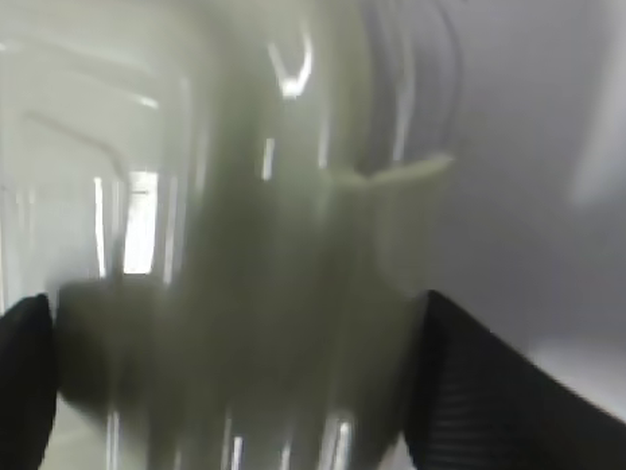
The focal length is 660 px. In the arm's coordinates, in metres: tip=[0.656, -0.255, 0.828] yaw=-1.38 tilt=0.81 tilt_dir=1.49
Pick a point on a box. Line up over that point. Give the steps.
Box: pixel (191, 212)
Where the gripper would land: (228, 339)
Offset right in the image: about 0.012 m, ignoring height (the point only appears left of the landing spot because of the viewpoint)
Offset up in the image: about 0.030 m
Image right, in the arm's axes = (cos(yaw), sin(yaw)) = (cos(-1.38), sin(-1.38)) = (0.190, -0.982)
Image up, in the arm's axes = (-sin(yaw), cos(yaw)) = (0.982, 0.190)
Move = offset right * image right + offset up * image up = 0.012 * (0.190, -0.982) + 0.030 * (0.982, 0.190) = (0.032, -0.006) m
Goal = tip + move = (0.656, -0.255) + (0.032, -0.006) = (0.688, -0.261) m
Length of the move = sqrt(0.032^2 + (-0.006)^2) = 0.033 m
Already lined up (within 0.02 m)? 0.033 >= 0.02, so no
